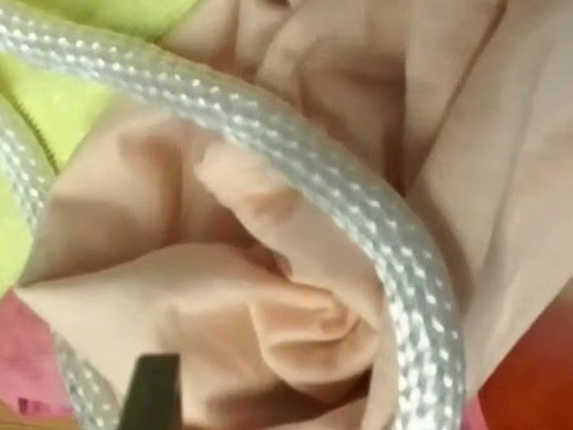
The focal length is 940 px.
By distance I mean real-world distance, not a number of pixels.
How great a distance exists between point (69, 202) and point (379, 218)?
0.289 ft

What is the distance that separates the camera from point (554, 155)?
20.7 centimetres

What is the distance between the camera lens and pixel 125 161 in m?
0.236

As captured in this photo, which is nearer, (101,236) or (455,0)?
(455,0)

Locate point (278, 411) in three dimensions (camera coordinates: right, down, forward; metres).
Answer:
(-0.002, 0.049, 0.230)

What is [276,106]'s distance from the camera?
0.204 metres

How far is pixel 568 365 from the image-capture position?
0.813ft

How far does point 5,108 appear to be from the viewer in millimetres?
269

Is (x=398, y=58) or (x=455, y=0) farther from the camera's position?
(x=398, y=58)

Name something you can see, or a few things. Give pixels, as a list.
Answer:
- white braided rope (421, 332)

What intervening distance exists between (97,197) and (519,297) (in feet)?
0.360

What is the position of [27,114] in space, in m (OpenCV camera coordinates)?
(-0.075, -0.029, 0.271)

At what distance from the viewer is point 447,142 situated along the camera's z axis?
0.637ft

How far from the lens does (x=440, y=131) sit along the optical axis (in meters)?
0.198

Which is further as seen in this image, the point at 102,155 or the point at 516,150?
the point at 102,155

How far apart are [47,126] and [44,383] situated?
11.8 centimetres

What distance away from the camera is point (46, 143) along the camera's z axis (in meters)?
0.270

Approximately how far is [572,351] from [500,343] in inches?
0.74
